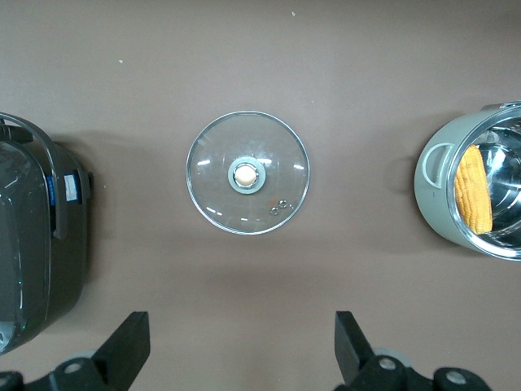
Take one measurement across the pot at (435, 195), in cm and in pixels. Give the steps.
Real span: about 22.0 cm
Edge pixels: (467, 114), (467, 248)
Apparent span = 248 - 114 = 134 px
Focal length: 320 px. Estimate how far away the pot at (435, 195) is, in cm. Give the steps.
Depth = focal length * real span / apparent span = 320 * 22.0 / 134 = 52.5 cm
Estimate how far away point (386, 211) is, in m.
0.613
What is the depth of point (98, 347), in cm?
66.2
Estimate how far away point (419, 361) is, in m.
0.640
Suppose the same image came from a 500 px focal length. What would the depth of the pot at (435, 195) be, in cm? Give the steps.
Depth = focal length * real span / apparent span = 500 * 22.0 / 134 = 82.1 cm
